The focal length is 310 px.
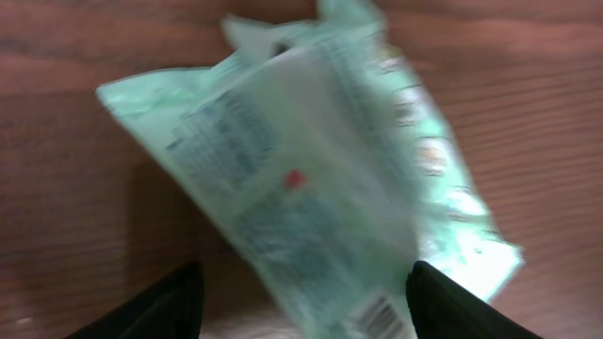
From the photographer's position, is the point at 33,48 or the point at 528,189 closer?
the point at 33,48

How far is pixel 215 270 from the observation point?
10.2cm

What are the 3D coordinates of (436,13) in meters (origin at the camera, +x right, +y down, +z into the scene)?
(0.055, -0.065, 0.126)

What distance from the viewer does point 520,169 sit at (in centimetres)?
13.1

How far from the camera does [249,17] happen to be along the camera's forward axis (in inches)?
4.28

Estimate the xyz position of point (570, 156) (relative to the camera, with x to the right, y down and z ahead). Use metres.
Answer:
(0.121, -0.006, 0.138)

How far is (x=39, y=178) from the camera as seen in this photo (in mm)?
92

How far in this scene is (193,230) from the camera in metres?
0.10

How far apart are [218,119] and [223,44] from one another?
0.096 feet

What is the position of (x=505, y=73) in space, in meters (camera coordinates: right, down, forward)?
(0.088, -0.042, 0.132)

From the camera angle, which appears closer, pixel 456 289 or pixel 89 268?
pixel 456 289

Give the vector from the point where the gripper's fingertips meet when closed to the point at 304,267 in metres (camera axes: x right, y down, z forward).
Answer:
(0.001, -0.001, 0.006)

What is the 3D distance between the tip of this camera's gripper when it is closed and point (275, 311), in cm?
2.1

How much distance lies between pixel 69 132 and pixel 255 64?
6.2 centimetres

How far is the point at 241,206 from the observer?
99 mm

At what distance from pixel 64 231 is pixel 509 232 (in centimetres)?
16.5

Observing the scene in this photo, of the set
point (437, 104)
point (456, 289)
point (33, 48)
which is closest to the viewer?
point (456, 289)

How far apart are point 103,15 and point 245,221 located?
0.08 meters

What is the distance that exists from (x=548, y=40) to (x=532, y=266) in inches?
3.99

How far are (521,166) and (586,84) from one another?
0.180ft

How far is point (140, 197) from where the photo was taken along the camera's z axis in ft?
0.32

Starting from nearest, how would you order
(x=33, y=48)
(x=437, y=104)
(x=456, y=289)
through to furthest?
(x=456, y=289) → (x=33, y=48) → (x=437, y=104)

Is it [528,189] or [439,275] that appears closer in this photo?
[439,275]

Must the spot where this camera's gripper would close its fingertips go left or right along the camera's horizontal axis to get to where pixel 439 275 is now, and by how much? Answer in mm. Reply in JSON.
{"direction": "right", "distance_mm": 37}

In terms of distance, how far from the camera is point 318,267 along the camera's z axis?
10.1cm

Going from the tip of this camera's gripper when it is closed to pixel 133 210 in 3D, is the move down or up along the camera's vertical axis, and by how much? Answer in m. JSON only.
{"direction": "up", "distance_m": 0.021}

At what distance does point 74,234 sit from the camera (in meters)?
0.09
